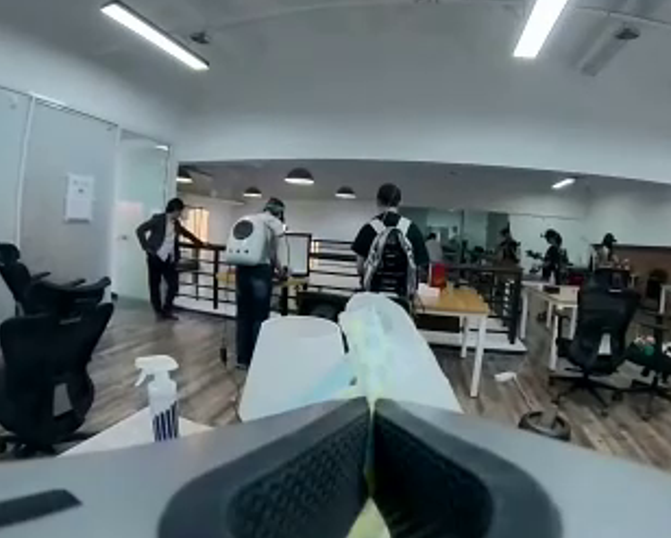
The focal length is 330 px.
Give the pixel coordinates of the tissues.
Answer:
(380, 345)

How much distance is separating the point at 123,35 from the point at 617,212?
716.7cm

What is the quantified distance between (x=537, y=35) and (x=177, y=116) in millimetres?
4425

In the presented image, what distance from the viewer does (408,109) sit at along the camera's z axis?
11.512 ft

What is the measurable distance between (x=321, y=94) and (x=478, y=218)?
316.0 cm

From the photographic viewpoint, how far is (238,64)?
4056mm

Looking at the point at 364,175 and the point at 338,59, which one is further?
the point at 364,175

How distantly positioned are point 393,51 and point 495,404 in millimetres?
3969

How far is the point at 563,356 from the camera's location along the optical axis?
2.25 m

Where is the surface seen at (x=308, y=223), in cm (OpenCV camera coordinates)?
(-49.1, -80.8, 582.5)

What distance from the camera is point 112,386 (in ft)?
7.85

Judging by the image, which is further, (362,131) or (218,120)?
(218,120)

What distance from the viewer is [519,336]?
3762 mm

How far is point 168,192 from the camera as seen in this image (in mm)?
4355

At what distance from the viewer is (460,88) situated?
330.5 cm

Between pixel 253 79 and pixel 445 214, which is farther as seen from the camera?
pixel 445 214

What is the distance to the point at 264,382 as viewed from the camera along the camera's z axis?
1.849ft

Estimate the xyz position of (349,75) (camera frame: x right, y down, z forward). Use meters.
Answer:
(0.130, -2.382, 3.665)
